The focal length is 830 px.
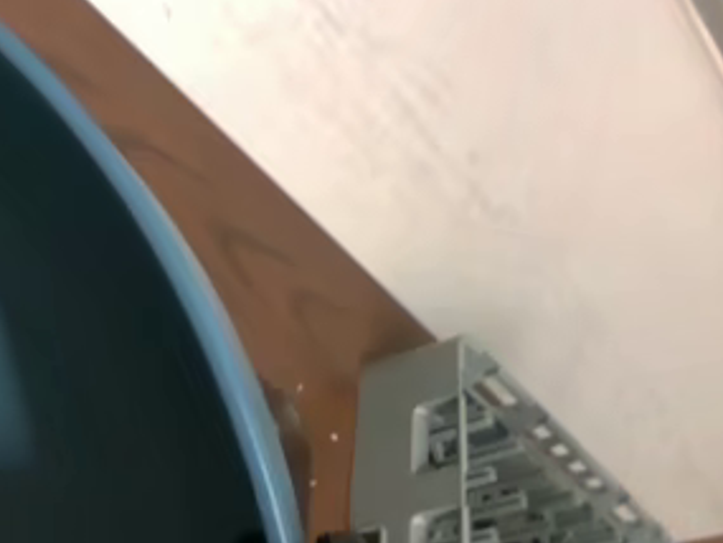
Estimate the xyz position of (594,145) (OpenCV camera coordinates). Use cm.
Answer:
(18.9, -10.2, 68.9)

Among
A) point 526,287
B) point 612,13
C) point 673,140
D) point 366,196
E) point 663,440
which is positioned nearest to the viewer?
point 612,13

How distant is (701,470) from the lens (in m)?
1.04

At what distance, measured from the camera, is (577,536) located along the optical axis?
2.978ft

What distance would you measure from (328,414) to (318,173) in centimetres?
21.0

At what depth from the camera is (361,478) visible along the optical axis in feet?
2.16

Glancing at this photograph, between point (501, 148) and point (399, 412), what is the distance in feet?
0.77

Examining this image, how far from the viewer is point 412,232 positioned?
77.3 cm

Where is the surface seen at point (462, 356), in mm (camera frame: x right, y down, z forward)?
(85, 73, 716)

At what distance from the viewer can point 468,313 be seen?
0.85 meters

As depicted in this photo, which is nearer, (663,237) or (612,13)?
(612,13)

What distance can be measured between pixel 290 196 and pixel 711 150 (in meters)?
0.35

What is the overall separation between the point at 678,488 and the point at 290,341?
0.65 meters

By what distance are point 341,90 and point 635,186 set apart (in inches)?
10.38

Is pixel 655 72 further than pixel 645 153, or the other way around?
pixel 645 153

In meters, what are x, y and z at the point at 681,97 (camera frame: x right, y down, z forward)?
(0.243, -0.133, 0.651)

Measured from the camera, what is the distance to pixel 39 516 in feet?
0.40

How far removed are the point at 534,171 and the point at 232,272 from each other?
0.886 ft

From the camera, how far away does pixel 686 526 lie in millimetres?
1154

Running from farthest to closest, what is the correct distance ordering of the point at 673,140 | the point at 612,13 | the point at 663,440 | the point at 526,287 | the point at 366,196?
1. the point at 663,440
2. the point at 526,287
3. the point at 366,196
4. the point at 673,140
5. the point at 612,13

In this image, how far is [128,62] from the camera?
2.055 feet

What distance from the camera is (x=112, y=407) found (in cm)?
11.2

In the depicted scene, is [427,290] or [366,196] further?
[427,290]
